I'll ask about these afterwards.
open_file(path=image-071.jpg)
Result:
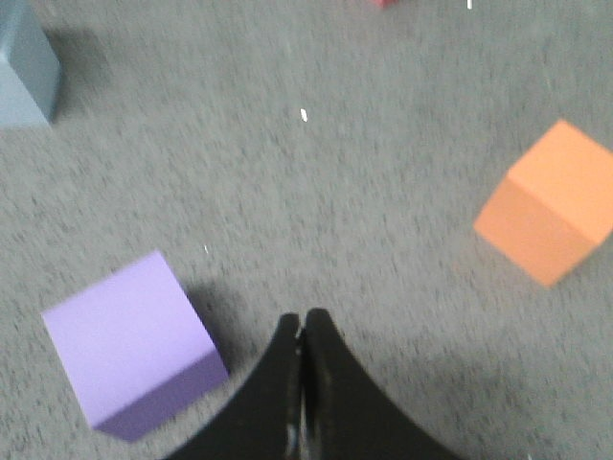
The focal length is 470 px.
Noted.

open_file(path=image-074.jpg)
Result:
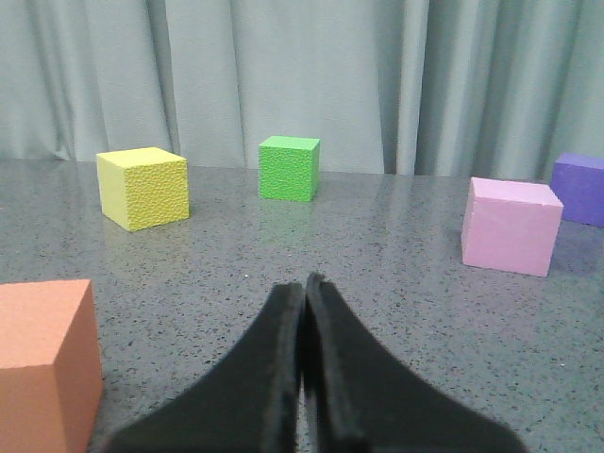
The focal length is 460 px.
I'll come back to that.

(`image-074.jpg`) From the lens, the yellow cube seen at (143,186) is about 411 mm away.
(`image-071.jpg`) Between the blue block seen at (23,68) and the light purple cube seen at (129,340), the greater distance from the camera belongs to the blue block.
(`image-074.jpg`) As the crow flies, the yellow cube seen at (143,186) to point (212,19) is 276 mm.
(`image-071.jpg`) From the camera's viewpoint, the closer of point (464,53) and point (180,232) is point (180,232).
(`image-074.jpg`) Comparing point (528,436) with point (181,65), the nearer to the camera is point (528,436).
